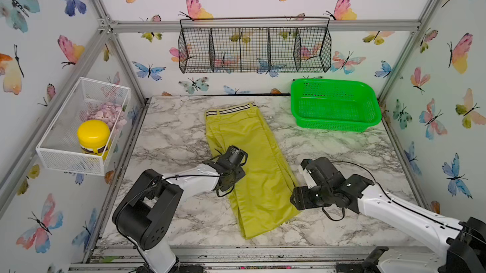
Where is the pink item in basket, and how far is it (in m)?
(111, 113), 0.701 m
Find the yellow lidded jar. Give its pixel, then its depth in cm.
(92, 135), 64.3 cm
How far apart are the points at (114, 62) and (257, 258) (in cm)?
93.6
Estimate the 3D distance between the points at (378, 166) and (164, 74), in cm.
100.1
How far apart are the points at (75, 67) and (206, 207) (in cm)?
62.8
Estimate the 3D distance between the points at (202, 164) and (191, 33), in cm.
54.0
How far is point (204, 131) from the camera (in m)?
1.107
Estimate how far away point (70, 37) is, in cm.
79.1
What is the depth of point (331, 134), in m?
1.110
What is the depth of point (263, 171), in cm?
98.1
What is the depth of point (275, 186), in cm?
93.4
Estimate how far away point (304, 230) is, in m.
0.850
